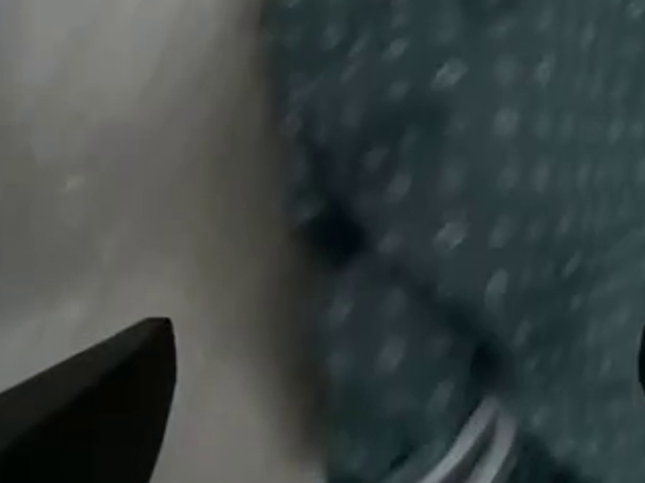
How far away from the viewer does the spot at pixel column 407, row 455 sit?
Approximately 164 mm.
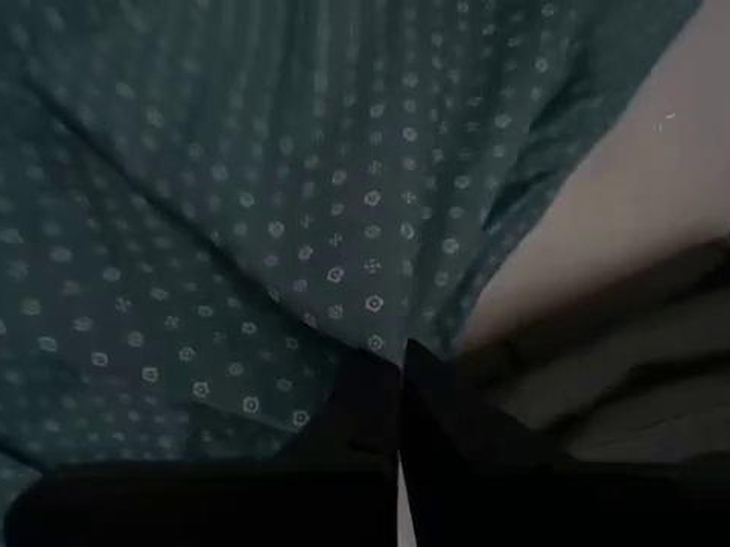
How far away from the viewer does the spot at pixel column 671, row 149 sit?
Approximately 235 mm.
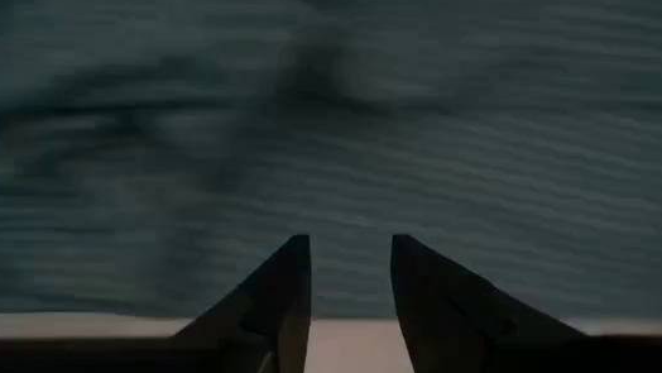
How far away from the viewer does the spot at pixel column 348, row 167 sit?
Approximately 168 mm.
